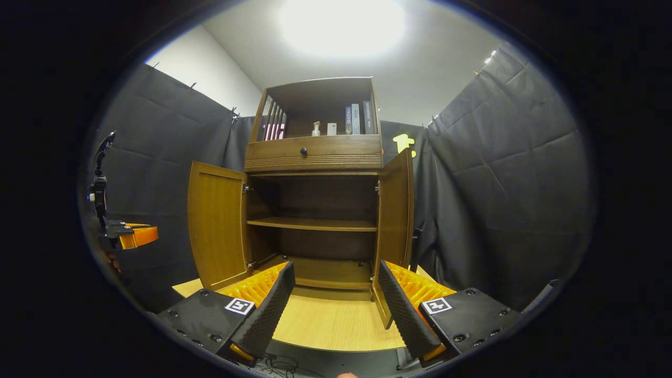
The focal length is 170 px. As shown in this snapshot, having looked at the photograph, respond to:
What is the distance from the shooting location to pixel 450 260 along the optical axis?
84.1 centimetres

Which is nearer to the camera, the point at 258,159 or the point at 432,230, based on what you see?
the point at 258,159

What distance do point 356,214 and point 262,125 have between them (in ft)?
3.313

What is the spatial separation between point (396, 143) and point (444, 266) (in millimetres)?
1265

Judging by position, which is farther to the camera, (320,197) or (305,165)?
(320,197)

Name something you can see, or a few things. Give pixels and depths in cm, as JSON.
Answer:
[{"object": "shoe cabinet", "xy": [315, 210], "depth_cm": 107.8}]

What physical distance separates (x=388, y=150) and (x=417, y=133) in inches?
14.85

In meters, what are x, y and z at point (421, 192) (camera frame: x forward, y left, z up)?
(1.294, -0.715, 0.001)

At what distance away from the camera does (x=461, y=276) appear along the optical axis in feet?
2.300

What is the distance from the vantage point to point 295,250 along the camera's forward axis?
1.093 m

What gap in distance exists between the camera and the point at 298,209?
3.571ft

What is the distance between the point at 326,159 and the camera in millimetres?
706

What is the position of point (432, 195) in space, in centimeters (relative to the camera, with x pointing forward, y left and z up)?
(118.8, -75.8, -1.8)

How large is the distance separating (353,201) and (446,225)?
68.9cm

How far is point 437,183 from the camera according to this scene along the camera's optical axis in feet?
3.645

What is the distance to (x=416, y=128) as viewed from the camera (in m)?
1.425

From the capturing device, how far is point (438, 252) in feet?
3.266
